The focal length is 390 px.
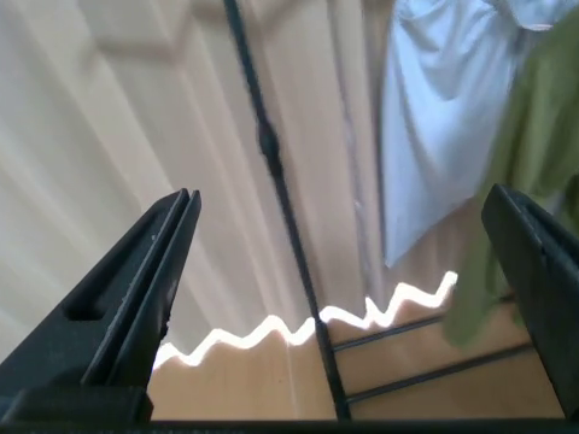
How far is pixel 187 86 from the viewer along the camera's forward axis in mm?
796

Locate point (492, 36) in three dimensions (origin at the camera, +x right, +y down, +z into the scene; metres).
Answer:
(0.328, -0.292, 0.620)

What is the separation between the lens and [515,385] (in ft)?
3.54

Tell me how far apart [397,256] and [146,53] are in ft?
2.59

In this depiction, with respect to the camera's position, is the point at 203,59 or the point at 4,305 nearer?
the point at 203,59

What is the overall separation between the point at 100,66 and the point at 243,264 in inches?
24.75

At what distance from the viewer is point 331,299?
134.0 cm

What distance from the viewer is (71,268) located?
1026 mm

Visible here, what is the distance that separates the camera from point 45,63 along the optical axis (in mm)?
722

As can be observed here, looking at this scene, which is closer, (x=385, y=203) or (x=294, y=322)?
(x=385, y=203)

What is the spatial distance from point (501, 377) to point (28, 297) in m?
1.32

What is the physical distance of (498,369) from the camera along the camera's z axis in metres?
1.12

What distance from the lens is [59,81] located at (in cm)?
74.6

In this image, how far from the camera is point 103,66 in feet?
2.32

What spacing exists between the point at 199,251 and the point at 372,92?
58.2 cm

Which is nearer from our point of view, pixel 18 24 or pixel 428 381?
pixel 18 24

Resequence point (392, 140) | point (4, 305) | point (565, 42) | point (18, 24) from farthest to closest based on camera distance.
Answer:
point (4, 305) → point (392, 140) → point (18, 24) → point (565, 42)

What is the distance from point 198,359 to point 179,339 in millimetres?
130

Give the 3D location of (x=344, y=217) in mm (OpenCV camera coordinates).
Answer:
(146, 1, 1038)

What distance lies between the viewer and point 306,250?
1190mm

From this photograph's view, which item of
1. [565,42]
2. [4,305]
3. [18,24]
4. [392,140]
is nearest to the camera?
[565,42]

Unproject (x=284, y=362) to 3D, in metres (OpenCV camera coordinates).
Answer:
(-0.016, 0.475, 1.299)

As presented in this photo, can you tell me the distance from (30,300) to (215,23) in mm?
899
